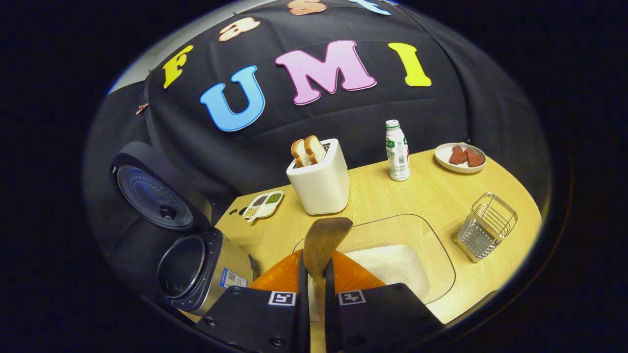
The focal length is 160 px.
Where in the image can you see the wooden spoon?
(325, 235)

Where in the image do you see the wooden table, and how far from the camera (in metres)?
(382, 196), 0.433 metres

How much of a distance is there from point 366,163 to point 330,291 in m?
0.698

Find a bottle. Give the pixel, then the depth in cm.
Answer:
[397, 152], 40.2 cm

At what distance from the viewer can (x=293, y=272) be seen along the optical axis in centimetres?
8.8

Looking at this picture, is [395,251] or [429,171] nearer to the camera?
[395,251]

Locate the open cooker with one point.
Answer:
(196,269)

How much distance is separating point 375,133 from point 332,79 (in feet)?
1.062

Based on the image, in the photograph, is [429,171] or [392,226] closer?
[392,226]

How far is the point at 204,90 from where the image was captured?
0.490m

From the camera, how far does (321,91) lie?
551mm

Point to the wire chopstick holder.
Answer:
[486,225]

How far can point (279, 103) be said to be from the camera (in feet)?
1.877

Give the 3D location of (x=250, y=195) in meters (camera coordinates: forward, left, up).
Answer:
(0.700, 0.309, -0.077)

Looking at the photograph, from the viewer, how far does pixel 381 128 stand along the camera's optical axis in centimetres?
61.9

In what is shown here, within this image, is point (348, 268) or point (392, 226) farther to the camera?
point (392, 226)

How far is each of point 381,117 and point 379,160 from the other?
0.227 meters

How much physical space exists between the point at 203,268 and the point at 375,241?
0.316 m

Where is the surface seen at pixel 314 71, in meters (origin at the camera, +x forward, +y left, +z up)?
(0.500, 0.008, 0.518)

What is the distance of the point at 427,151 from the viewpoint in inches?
21.93

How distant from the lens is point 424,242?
24.1 centimetres

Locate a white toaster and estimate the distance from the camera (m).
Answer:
(319, 184), 0.379 m

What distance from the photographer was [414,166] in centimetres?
49.9
